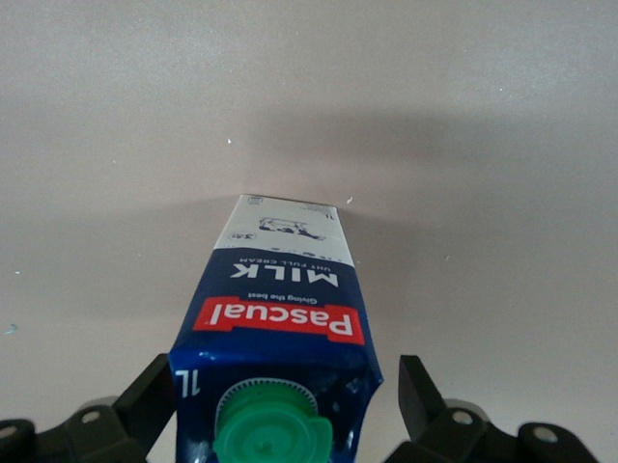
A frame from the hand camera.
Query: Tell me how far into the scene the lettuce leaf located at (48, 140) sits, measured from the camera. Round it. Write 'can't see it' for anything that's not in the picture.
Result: can't see it
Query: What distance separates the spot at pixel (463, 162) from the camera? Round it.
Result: 0.29 metres.
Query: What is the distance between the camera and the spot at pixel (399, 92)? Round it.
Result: 0.27 metres.
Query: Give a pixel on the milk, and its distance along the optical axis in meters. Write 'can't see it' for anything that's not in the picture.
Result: (280, 338), 0.12 metres
